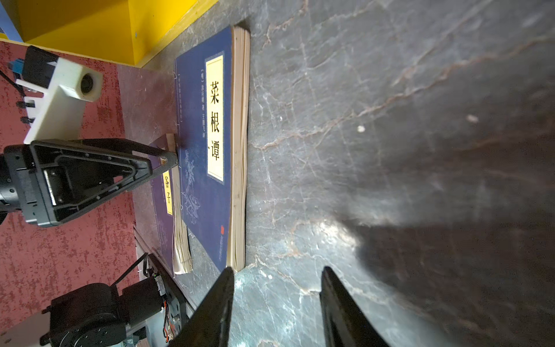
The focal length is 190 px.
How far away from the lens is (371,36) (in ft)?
0.285

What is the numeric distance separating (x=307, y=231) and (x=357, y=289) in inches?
1.52

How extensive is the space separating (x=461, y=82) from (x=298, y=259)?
11.8 centimetres

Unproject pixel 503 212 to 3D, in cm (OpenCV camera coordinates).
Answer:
(7.6, 1.3, 6.4)

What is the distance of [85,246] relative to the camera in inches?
21.00

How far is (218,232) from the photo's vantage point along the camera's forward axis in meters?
0.181

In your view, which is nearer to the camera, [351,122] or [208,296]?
[208,296]

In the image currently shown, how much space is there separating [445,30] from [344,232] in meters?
0.090

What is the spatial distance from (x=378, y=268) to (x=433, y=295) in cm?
2.1

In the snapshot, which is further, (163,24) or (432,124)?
(163,24)

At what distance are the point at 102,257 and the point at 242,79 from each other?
27.51 inches

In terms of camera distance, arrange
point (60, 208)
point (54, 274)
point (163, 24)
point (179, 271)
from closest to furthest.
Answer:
point (60, 208)
point (163, 24)
point (179, 271)
point (54, 274)

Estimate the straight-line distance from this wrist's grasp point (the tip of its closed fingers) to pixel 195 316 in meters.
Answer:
0.039

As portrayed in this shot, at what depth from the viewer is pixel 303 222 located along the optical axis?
0.125 metres

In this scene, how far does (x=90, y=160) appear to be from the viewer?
166mm

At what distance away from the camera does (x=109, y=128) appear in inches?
21.53

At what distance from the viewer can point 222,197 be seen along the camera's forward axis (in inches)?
6.68

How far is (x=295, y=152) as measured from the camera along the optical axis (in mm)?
124

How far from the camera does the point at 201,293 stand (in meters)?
0.264

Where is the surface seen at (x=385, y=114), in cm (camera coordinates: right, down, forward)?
(4.9, -2.2, 8.6)

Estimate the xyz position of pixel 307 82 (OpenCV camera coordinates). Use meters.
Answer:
(0.019, -0.047, 0.112)

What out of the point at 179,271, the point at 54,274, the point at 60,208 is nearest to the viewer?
the point at 60,208

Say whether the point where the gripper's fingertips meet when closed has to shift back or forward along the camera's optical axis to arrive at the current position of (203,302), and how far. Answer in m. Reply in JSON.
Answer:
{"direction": "back", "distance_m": 0.023}

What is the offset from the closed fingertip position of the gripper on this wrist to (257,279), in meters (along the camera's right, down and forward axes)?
(-0.013, 0.040, 0.075)

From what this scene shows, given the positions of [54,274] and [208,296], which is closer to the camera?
[208,296]

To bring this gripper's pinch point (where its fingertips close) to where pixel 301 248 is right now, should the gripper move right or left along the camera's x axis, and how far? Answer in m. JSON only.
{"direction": "right", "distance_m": 0.019}

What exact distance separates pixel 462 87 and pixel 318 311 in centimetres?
13.2
